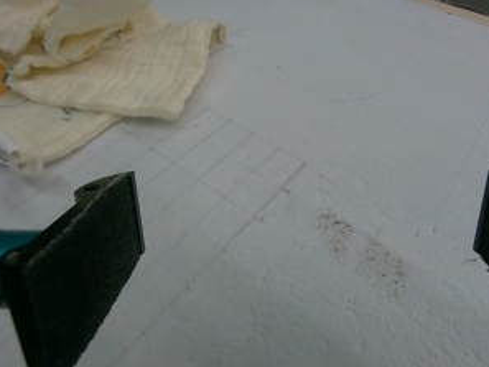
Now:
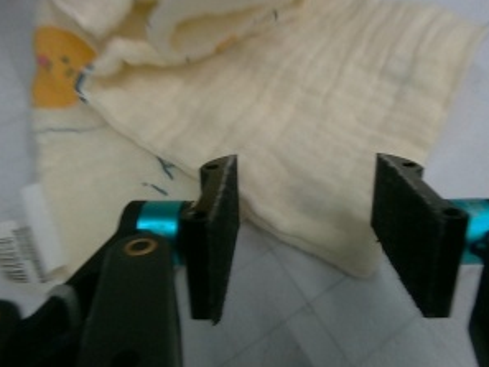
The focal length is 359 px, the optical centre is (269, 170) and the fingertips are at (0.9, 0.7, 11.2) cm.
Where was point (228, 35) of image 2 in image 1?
[90, 45]
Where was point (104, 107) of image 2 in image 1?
[23, 88]
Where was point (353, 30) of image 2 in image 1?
[162, 35]
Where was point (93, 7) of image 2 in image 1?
[8, 39]
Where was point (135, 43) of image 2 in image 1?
[36, 56]
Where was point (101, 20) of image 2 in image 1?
[14, 45]
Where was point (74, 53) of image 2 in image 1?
out of view
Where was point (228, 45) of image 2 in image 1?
[91, 52]
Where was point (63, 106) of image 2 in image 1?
out of view
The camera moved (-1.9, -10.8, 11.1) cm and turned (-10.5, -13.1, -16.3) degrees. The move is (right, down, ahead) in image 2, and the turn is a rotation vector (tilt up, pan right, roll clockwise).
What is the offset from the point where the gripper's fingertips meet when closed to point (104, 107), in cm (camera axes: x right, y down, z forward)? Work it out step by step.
In image 1: (23, 88)
Lens distortion: small
Corrected for the turn = (23, 88) rotated by (10.5, 13.1, 16.3) degrees = (154, -24)
Shift in y = -24 - 107 = -131 px
Pixels from centre = -24 - 170 = -194 px
Depth = (focal length * move down - pixels from centre * move ahead) / shift = (359 * (-10.8) - (-194) * 11.1) / (-131) = (-3877.2 - (-2153.4)) / (-131) = -1723.8 / (-131) = 13.2 cm
Right of the camera = (x - centre x) * depth / focal length = (104 - 269) * 13.2 / 359 = -6.1 cm
Down from the camera = (y - centre y) * depth / focal length = (107 - 170) * 13.2 / 359 = -2.3 cm
From the fingertips = (right, down, depth) - fingertips = (-6.1, -2.3, 13.2) - (0.9, 0.7, 11.2) = (-7.0, -3.0, 2.0) cm
If I closed now, would that point be between the fingertips? no
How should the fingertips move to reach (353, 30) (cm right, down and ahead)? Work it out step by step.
In image 1: (162, 35)
Lens distortion: small
Corrected for the turn = (162, 35) rotated by (10.5, 13.1, 16.3) degrees = (294, -56)
Shift in y = -56 - 30 = -86 px
Pixels from centre = -56 - 170 = -226 px
Depth = (focal length * move down - pixels from centre * move ahead) / shift = (359 * (-10.8) - (-226) * 11.1) / (-86) = (-3877.2 - (-2508.6)) / (-86) = -1368.6 / (-86) = 15.9 cm
Right of the camera = (x - centre x) * depth / focal length = (353 - 269) * 15.9 / 359 = 3.7 cm
Down from the camera = (y - centre y) * depth / focal length = (30 - 170) * 15.9 / 359 = -6.2 cm
From the fingertips = (right, down, depth) - fingertips = (3.7, -6.2, 15.9) - (0.9, 0.7, 11.2) = (2.8, -6.9, 4.7) cm
If I closed now, would that point be between the fingertips? no
